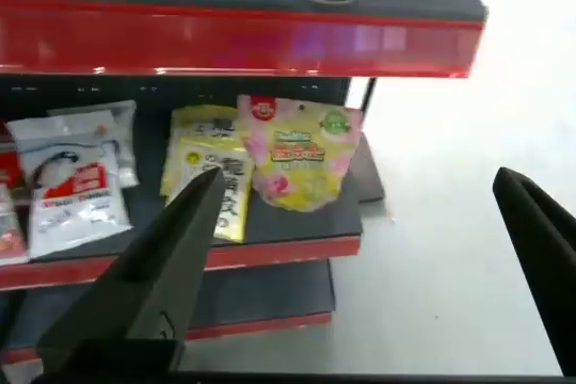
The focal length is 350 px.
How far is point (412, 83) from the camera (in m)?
1.544
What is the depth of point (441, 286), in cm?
116.6
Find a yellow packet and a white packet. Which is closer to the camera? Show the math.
Yellow packet: pixel (205, 153), depth ≈ 62.7 cm
White packet: pixel (65, 143), depth ≈ 56.3 cm
Comparison: 56.3 < 62.7
Answer: white packet
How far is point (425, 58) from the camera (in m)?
0.255
